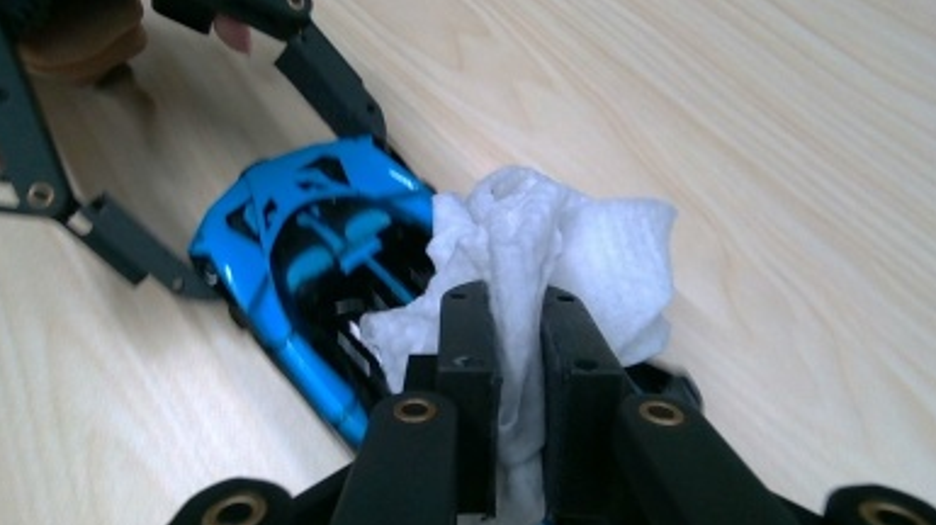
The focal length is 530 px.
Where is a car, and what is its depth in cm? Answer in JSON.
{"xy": [309, 244], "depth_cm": 14.5}
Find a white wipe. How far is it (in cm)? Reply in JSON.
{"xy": [528, 236], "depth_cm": 9.0}
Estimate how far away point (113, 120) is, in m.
0.199
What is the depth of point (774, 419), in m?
0.145
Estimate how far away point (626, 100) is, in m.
0.202
